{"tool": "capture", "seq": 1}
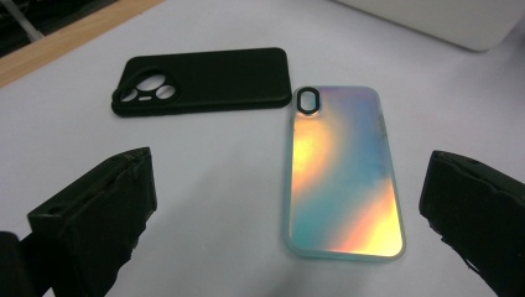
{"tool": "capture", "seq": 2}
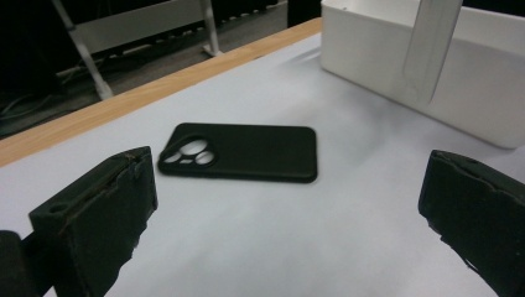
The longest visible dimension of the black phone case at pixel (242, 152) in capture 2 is 16.0 centimetres.
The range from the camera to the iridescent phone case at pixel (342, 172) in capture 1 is 19.9 centimetres.
